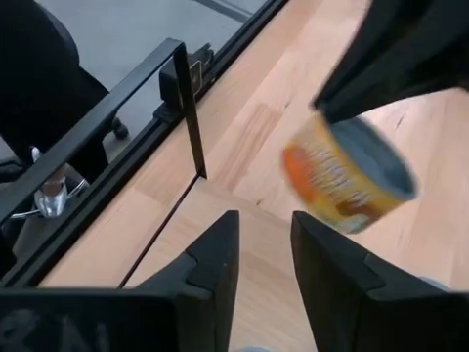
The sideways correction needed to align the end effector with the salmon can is 1.6 inches to the right.
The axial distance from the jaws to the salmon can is 1.3 inches.
